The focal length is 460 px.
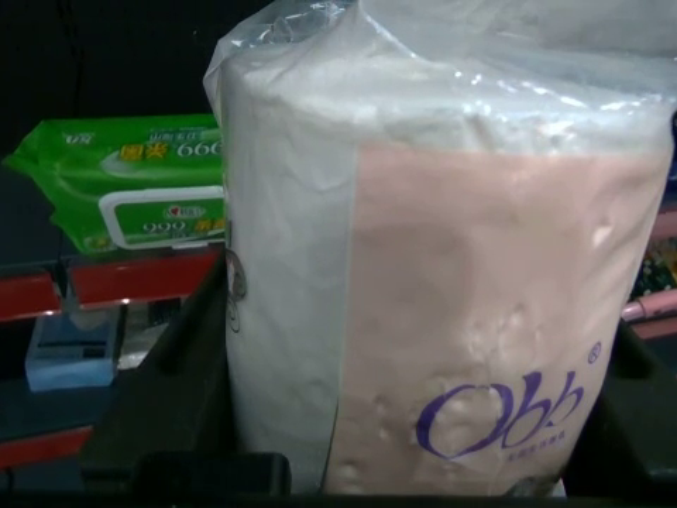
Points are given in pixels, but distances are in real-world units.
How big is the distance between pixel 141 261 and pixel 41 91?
10.23 inches

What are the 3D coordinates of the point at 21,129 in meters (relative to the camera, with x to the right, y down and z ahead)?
(-0.312, -0.123, 0.461)

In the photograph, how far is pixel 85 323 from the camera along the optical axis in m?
0.725

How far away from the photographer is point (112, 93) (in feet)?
1.683

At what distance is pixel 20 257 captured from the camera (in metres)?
0.382

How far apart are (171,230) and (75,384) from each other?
0.487 m

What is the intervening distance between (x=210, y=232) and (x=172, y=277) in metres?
0.062

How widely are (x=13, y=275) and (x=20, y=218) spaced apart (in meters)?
0.056

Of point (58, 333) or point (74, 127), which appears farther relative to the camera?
point (58, 333)

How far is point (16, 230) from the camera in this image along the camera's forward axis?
15.57 inches

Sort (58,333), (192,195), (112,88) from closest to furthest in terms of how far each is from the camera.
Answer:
(192,195) < (112,88) < (58,333)

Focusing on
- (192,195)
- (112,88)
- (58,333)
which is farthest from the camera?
(58,333)

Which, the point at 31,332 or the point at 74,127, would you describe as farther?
the point at 31,332

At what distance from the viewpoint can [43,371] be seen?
2.248ft

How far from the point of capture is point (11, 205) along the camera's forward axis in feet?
1.341

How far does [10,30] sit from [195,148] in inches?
13.38

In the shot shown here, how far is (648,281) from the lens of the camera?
0.974 metres

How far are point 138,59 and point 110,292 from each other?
29.7 cm

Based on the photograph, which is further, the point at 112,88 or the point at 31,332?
the point at 31,332

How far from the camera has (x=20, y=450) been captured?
67.6 centimetres

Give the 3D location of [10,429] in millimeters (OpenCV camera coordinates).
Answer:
(-468, 251, 668)

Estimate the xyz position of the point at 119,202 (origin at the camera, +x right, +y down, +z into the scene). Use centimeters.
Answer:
(-15.1, -3.5, 32.3)

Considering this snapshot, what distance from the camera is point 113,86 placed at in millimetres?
518
